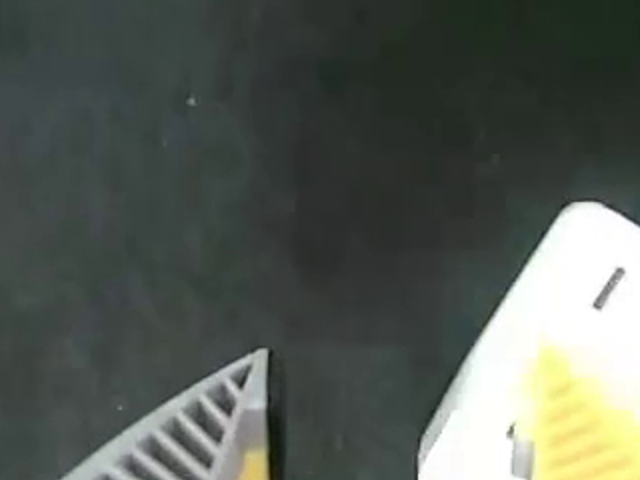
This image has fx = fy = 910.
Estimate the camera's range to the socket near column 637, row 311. Approx. 5.0 in.
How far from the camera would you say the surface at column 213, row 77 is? Approx. 5.6 in.
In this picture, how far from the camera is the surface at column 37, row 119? Approx. 5.7 in.
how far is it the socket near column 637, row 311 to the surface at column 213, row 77 Approx. 2.8 in.
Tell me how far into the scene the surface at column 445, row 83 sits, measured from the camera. Approx. 5.5 in.
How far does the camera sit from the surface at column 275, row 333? Approx. 5.7 in.
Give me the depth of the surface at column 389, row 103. Approx. 5.5 in.
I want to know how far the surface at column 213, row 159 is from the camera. Approx. 5.6 in.
